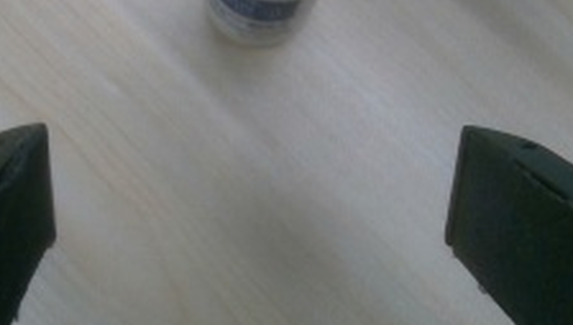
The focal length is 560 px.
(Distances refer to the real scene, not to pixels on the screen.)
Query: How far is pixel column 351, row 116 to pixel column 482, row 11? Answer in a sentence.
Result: The vector from pixel column 351, row 116 to pixel column 482, row 11 has a length of 5.0 cm.
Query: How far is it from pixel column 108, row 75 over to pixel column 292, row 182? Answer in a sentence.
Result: In the real scene, pixel column 108, row 75 and pixel column 292, row 182 are separated by 6.0 cm, point to point.
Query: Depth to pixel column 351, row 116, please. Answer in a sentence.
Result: The depth of pixel column 351, row 116 is 16.1 cm.
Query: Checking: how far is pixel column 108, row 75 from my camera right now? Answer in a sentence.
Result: The image puts pixel column 108, row 75 at a depth of 15.0 cm.
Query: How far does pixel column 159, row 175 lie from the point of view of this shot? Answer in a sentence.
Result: The depth at pixel column 159, row 175 is 15.1 cm.
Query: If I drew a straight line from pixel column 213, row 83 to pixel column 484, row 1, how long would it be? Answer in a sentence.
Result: Between pixel column 213, row 83 and pixel column 484, row 1, the distance is 8.3 cm.
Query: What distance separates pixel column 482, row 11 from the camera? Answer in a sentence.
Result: Seen from the camera, pixel column 482, row 11 lies at a depth of 16.9 cm.
